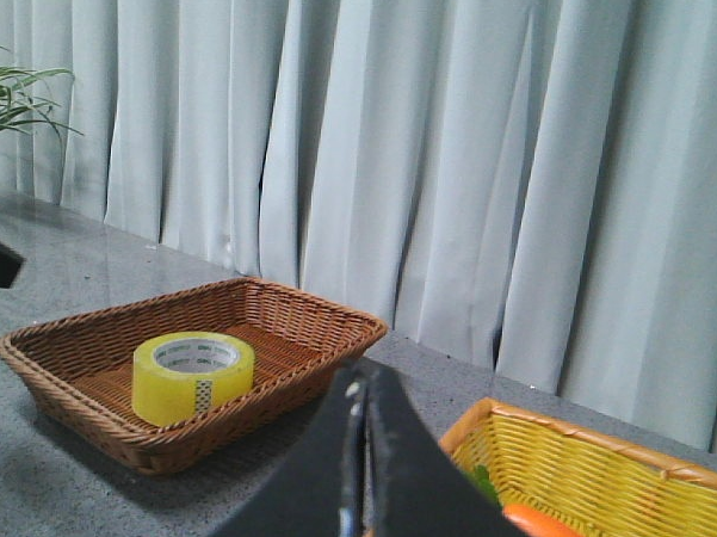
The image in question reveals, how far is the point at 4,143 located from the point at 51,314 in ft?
2.766

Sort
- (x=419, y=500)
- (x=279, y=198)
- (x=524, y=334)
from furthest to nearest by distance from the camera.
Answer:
(x=279, y=198), (x=524, y=334), (x=419, y=500)

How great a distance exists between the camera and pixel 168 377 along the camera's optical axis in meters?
0.508

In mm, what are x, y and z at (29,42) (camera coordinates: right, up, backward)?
(-686, 472, -1222)

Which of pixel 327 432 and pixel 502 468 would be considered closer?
pixel 327 432

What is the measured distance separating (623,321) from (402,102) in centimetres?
37.9

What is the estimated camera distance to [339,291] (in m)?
0.879

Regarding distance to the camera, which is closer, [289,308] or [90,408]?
[90,408]

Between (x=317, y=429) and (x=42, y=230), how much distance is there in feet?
3.859

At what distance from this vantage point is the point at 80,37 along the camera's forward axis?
111.5 cm

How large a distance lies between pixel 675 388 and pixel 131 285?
2.403 feet

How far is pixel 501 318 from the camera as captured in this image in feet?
2.396

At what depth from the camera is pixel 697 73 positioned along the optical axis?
57.4 centimetres

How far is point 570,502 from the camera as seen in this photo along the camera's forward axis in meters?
0.482

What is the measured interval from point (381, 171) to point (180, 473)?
464 mm

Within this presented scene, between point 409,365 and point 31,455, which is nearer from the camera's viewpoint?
point 31,455

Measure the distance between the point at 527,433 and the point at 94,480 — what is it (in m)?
0.355

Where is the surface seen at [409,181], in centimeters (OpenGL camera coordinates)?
(6.9, 11.7, -78.4)

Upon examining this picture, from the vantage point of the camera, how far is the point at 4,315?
2.432 ft

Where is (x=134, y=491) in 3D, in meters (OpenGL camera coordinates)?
(-0.173, -0.171, -0.462)

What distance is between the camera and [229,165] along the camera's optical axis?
0.952 meters

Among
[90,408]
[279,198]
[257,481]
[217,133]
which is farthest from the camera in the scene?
[217,133]

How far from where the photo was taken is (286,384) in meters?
0.519
